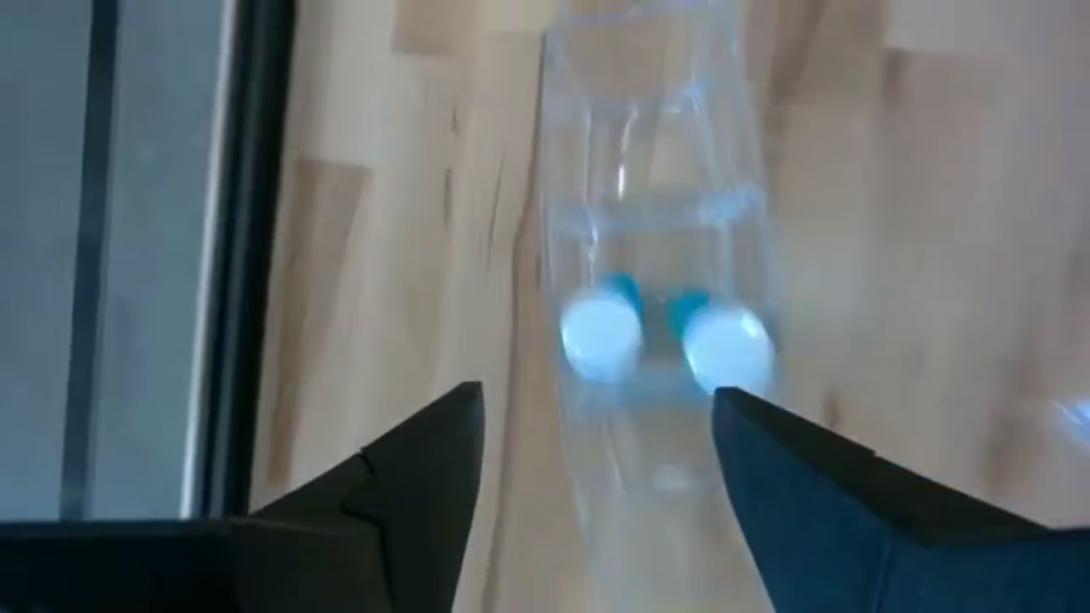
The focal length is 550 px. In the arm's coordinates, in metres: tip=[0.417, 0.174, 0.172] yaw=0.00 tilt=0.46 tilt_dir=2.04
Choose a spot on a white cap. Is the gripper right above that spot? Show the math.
White cap: pixel (600, 317)
Where the gripper would land: (647, 368)
Offset right in the image ≈ -0.011 m
Offset up in the image ≈ 0.022 m
Image right, in the arm's axes = (cos(yaw), sin(yaw)) = (cos(0.00), sin(0.00)) = (1.000, 0.000)
Image up, in the arm's axes = (-sin(yaw), cos(yaw)) = (0.000, 1.000)
Move = offset right * image right + offset up * image up = -0.011 * (1.000, 0.000) + 0.022 * (0.000, 1.000) = (-0.011, 0.022) m
Target = tip + move = (0.417, 0.174) + (-0.011, 0.022) = (0.406, 0.196) m
Distance to move = sqrt((-0.011)^2 + 0.022^2) = 0.025 m
Lined up (within 0.02 m)? 0.025 >= 0.02, so no
